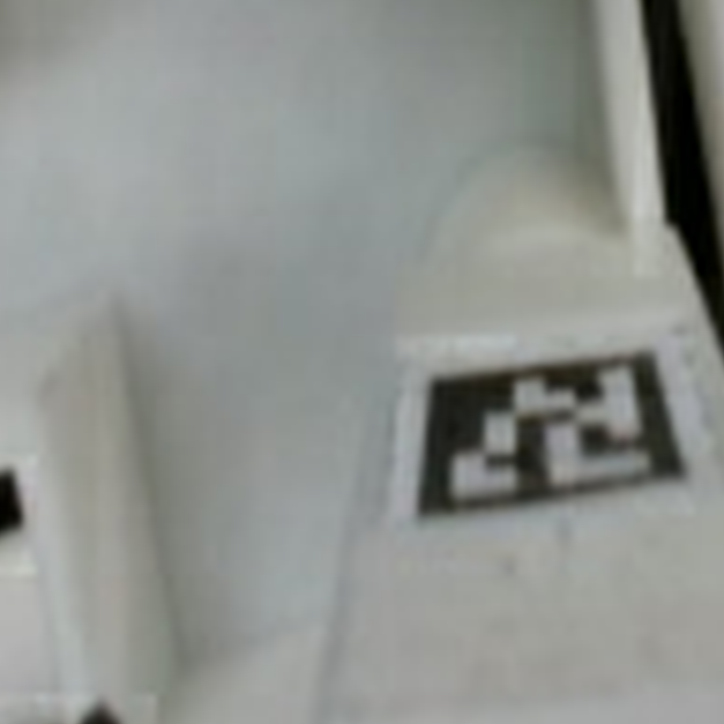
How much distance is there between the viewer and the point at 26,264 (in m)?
0.156

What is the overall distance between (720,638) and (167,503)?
10.1cm

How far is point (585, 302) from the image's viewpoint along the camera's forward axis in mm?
112

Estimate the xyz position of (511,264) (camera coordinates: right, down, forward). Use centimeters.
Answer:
(1.6, -0.6, 12.5)

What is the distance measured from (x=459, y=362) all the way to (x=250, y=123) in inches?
2.00

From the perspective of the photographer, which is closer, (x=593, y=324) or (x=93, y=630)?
(x=593, y=324)

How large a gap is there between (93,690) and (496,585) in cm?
7.4

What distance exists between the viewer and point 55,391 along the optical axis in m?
0.138

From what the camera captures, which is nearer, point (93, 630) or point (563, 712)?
point (563, 712)

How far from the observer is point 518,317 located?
4.41 inches

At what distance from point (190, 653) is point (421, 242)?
0.044 m

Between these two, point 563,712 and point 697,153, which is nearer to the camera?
point 563,712

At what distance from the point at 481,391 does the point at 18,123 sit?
0.249 ft

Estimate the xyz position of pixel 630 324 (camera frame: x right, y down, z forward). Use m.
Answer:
(0.025, -0.002, 0.107)

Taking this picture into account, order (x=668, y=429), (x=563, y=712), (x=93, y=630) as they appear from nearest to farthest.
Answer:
1. (x=563, y=712)
2. (x=668, y=429)
3. (x=93, y=630)

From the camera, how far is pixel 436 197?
0.149 metres

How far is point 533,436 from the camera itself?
0.307 ft

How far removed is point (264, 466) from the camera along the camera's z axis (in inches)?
6.19

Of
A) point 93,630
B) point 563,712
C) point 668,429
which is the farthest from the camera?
point 93,630

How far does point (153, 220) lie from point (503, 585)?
85 millimetres

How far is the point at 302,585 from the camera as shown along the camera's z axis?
15.9 centimetres

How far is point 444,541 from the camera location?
0.275 ft

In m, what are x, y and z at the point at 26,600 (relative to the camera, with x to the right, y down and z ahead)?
(-0.039, 0.015, 0.148)
